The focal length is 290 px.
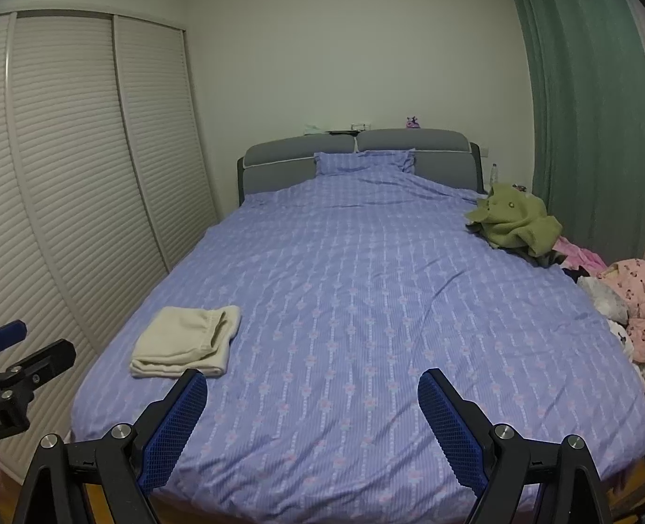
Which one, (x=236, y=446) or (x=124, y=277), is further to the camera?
(x=124, y=277)

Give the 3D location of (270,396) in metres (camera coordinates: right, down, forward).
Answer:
(-0.114, 0.297, 0.586)

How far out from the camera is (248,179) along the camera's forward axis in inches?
85.32

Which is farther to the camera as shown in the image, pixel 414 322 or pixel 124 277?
pixel 124 277

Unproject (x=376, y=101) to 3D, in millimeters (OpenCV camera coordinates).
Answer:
(442, -1306, 2066)

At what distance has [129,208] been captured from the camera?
154.5cm

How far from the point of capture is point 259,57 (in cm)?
199.4

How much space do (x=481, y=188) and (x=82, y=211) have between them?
264.7cm

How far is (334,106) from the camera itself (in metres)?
2.132

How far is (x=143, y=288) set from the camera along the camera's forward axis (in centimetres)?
166.4

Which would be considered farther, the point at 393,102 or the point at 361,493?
the point at 393,102

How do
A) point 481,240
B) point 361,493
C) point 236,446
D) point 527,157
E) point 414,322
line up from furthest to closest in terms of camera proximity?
point 527,157 → point 481,240 → point 414,322 → point 236,446 → point 361,493

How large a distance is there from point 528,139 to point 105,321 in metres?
3.419

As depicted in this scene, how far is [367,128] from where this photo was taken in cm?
215.0

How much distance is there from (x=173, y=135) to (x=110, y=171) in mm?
768

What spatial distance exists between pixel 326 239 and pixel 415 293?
513 mm

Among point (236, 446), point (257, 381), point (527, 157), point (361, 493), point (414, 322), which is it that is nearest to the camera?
point (361, 493)

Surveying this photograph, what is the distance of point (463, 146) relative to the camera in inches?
74.99

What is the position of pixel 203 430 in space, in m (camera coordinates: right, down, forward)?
(-0.258, 0.364, 0.513)

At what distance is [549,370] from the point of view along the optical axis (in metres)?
0.505

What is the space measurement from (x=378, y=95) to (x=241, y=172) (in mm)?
1281

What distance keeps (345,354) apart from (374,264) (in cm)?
42.9

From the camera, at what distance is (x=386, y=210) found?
151.3 cm
